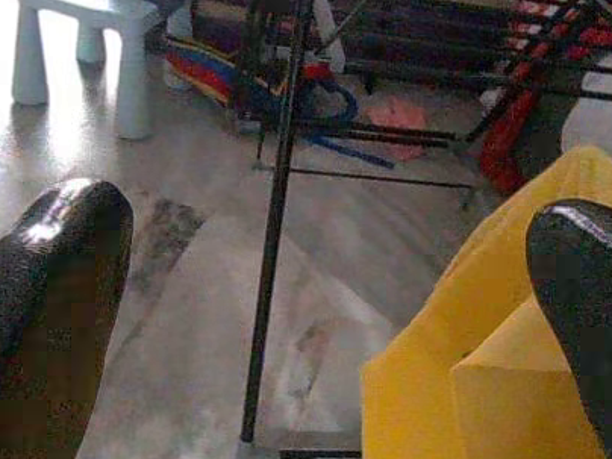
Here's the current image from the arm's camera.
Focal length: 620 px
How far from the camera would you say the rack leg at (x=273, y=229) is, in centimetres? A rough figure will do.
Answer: 70
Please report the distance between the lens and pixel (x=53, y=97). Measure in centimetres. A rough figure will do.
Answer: 126
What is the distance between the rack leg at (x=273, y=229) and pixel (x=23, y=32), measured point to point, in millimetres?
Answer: 756
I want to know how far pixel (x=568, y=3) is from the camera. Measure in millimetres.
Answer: 994
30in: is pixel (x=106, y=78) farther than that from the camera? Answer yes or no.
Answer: yes
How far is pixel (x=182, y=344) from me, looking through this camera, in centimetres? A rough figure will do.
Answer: 93
